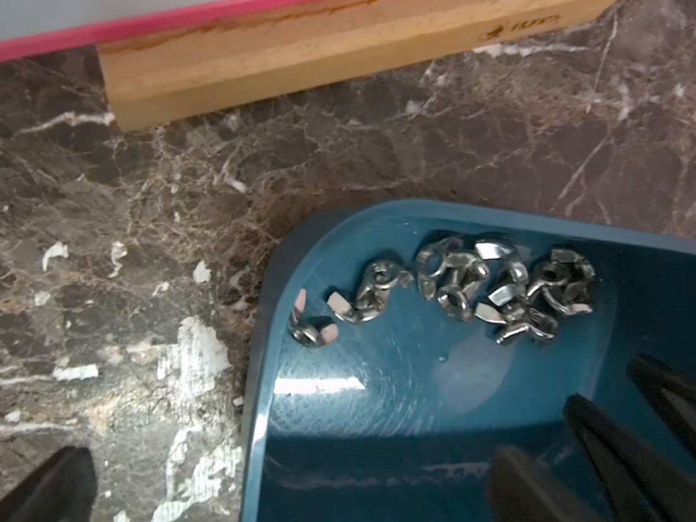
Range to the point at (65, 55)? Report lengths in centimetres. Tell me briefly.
The z-distance from the camera to the point at (65, 55) is 14.6 centimetres.

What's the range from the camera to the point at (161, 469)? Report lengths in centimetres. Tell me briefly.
Looking through the camera, the point at (161, 469) is about 20.2 centimetres away.

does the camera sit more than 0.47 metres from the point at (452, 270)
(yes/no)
No

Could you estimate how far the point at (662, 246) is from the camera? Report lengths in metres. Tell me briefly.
In camera coordinates, the point at (662, 246) has a depth of 0.198 metres.

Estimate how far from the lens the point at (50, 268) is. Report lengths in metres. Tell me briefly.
The distance between the lens and the point at (50, 268) is 0.161 metres.

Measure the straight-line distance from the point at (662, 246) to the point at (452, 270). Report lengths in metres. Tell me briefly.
Going straight from the point at (662, 246) to the point at (452, 270) covers 0.085 metres.

